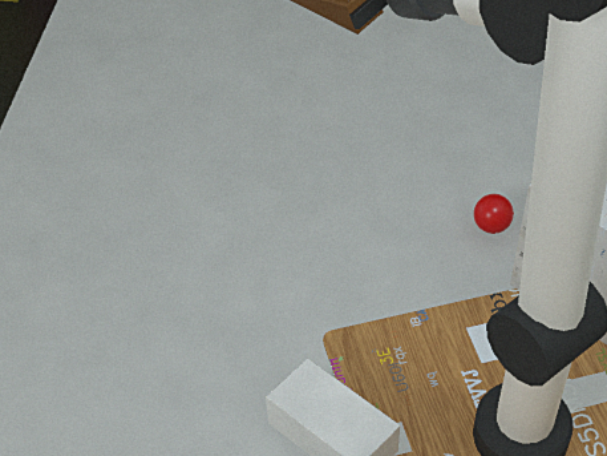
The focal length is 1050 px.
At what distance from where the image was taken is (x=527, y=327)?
839mm

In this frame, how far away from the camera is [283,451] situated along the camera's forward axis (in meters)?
1.02

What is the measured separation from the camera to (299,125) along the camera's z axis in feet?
4.37

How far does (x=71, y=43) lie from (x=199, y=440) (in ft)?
2.14

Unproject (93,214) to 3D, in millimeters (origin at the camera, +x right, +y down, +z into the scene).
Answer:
(-241, -15, 1238)

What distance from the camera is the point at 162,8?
1499 millimetres

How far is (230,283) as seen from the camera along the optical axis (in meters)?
1.16

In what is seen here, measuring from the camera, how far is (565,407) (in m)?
1.00

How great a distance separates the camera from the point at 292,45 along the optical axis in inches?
56.65

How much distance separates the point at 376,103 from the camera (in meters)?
1.36

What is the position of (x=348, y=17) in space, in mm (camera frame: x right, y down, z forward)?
(35, -160, 814)

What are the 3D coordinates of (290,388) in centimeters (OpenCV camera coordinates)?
(-1.3, 15.4, 100.7)

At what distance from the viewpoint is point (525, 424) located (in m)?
0.95
